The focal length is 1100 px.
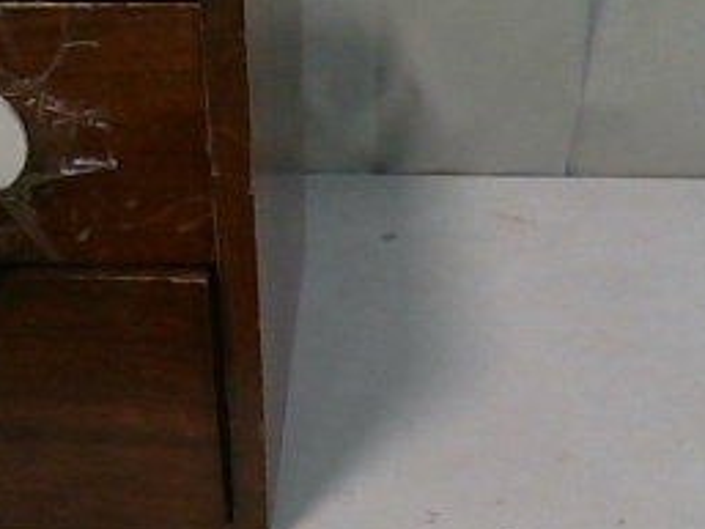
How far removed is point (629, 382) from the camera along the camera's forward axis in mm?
492

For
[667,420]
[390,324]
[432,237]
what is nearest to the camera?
[667,420]

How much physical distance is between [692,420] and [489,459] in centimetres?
9.5

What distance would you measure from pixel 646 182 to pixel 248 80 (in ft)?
1.392

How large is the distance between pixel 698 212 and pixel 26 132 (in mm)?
442

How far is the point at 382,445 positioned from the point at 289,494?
0.049 m

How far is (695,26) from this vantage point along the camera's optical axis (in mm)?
629

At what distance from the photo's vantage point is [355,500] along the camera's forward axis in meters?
0.417

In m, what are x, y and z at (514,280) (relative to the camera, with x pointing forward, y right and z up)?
(0.571, 0.084, -0.009)

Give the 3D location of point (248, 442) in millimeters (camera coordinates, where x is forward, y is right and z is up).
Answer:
(365, -35, -60)

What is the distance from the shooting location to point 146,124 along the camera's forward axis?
31.4 centimetres

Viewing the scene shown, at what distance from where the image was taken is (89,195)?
32.4 cm

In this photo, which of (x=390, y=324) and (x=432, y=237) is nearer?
(x=390, y=324)

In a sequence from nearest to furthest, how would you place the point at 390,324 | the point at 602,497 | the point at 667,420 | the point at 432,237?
the point at 602,497 → the point at 667,420 → the point at 390,324 → the point at 432,237

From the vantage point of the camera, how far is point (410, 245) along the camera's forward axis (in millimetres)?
605

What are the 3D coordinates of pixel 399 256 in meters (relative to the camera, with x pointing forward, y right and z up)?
(0.595, 0.025, 0.004)

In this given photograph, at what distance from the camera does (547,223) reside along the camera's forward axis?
0.628 m

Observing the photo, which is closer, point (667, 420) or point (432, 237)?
point (667, 420)

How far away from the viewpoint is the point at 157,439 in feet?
1.183

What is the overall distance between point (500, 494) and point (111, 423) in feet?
0.513

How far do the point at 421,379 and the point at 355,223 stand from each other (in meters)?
0.158

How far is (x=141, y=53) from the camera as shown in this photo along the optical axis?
0.304 metres
